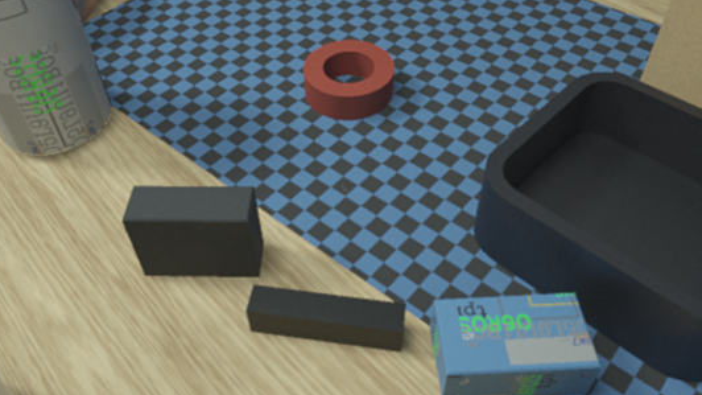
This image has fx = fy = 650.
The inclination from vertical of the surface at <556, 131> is 0°.
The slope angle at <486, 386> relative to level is 90°.
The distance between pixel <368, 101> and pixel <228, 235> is 13 cm.
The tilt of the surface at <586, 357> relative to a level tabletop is 0°.
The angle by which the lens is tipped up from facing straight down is 41°.
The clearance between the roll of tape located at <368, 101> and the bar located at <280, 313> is 13 cm.
